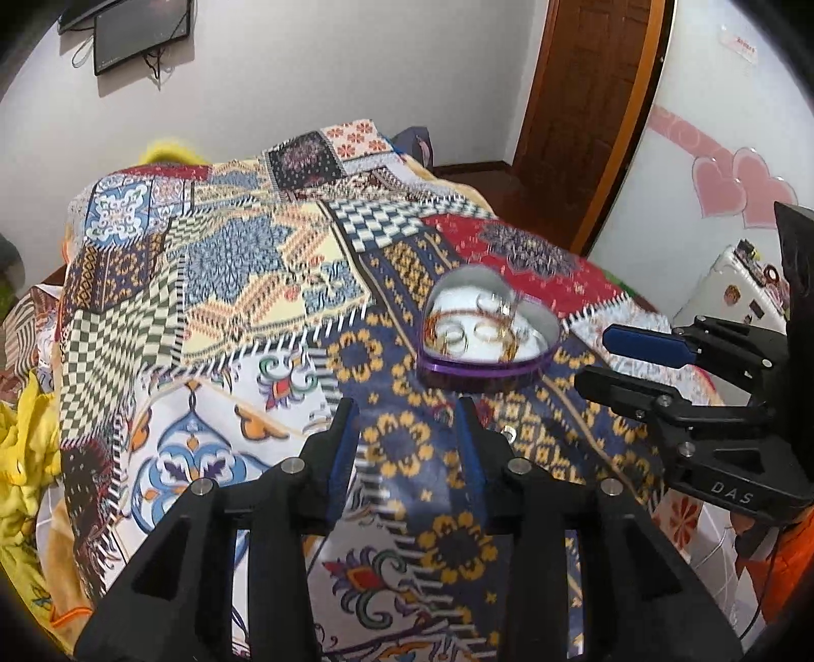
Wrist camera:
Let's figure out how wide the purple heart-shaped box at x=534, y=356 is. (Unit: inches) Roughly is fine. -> 4 in
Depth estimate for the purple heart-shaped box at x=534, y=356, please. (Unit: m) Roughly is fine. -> 0.18 m
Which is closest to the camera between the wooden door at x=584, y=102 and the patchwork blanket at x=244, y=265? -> The patchwork blanket
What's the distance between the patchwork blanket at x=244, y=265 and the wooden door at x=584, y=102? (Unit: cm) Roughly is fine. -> 192 cm
